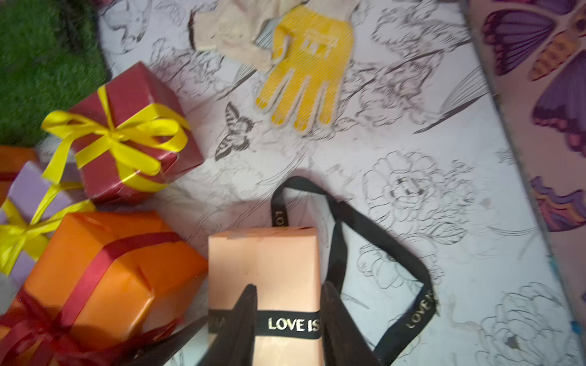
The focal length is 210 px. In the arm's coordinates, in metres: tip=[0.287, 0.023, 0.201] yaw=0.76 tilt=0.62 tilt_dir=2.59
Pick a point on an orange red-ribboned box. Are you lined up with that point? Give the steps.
Orange red-ribboned box: at (108, 290)
Where the gripper would land, going straight down: (310, 245)
Error right in the picture: about -0.198 m
Error up in the picture: about -0.040 m
Picture right, in the arm's axes = (cos(yaw), sin(yaw)) = (cos(0.76), sin(0.76)) = (0.725, 0.689)
Picture up, in the arm's axes = (-sin(yaw), cos(yaw)) = (-0.689, 0.725)
Move = error right * picture right + error up * picture up = -0.198 * (0.725, 0.689) + (-0.040) * (-0.689, 0.725) = (-0.116, -0.165) m
New position = tip + move = (0.287, 0.023) + (-0.116, -0.165) = (0.171, -0.142) m
Distance to move = sqrt((-0.116)^2 + (-0.165)^2) = 0.202 m
Lined up (within 0.02 m)? 0.202 >= 0.02, so no
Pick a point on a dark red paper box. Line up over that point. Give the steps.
Dark red paper box: at (135, 89)
Where the gripper would land, going straight down: (310, 245)
Error right in the picture: about -0.225 m
Error up in the picture: about 0.180 m
Picture right, in the arm's axes = (cos(yaw), sin(yaw)) = (cos(0.76), sin(0.76)) = (0.725, 0.689)
Picture up, in the arm's axes = (-sin(yaw), cos(yaw)) = (-0.689, 0.725)
Move = error right * picture right + error up * picture up = -0.225 * (0.725, 0.689) + 0.180 * (-0.689, 0.725) = (-0.287, -0.025) m
New position = tip + move = (0.287, 0.023) + (-0.287, -0.025) = (0.000, -0.002) m
Distance to move = sqrt((-0.287)^2 + (-0.025)^2) = 0.288 m
Already lined up (within 0.02 m)? 0.288 >= 0.02, so no
